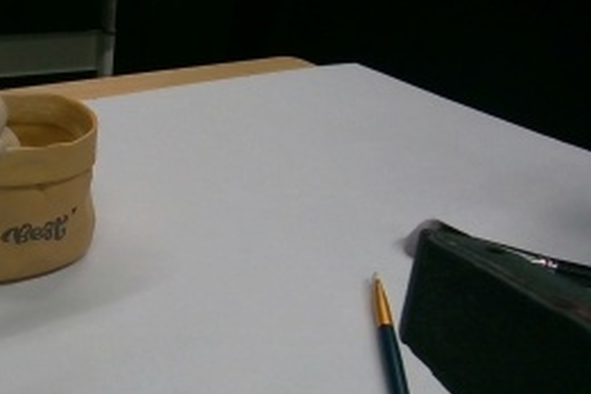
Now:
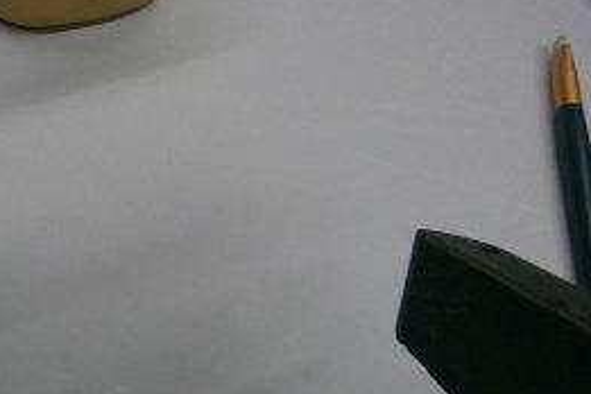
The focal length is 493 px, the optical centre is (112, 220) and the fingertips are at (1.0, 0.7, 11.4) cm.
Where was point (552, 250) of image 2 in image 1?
out of view
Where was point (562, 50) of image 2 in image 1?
[376, 284]
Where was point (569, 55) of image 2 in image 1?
[380, 288]
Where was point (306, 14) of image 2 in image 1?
[197, 262]
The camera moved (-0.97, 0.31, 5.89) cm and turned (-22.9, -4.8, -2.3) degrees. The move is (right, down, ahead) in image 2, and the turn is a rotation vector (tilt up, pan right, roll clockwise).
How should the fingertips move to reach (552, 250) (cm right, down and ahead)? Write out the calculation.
Same point in image 1: out of view, so can't triangulate
Depth ≈ 15.2 cm
Right of the camera = (x - centre x) · depth / focal length = (552 - 112) · 15.2 / 493 = 13.6 cm
Down from the camera = (y - centre y) · depth / focal length = (250 - 220) · 15.2 / 493 = 0.9 cm
Offset = (right, down, depth) - fingertips = (13.6, 0.9, 15.2) - (1.0, 0.7, 11.4) = (12.6, 0.2, 3.8) cm
Would closing now pinch that exact spot? no
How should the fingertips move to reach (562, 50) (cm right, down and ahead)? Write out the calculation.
Same point in image 1: (376, 284)
Lens distortion: small
With the camera's turn undone = (376, 284) rotated by (22.9, 4.8, 2.3) degrees = (441, 94)
Parallax in x = 441 - 562 = -121 px
Pixels from centre = 441 - 112 = 329 px
Depth = (focal length · move right - pixels from centre · move ahead) / parallax = (493 · (-0.97) - 329 · 5.89) / (-121) = (-478.21 - 1937.81) / (-121) = -2416.02 / (-121) = 20.0 cm
Right of the camera = (x - centre x) · depth / focal length = (562 - 112) · 20.0 / 493 = 18.3 cm
Down from the camera = (y - centre y) · depth / focal length = (50 - 220) · 20.0 / 493 = -6.9 cm
Offset = (right, down, depth) - fingertips = (18.3, -6.9, 20.0) - (1.0, 0.7, 11.4) = (17.3, -7.6, 8.6) cm
Would closing now pinch that exact spot? no
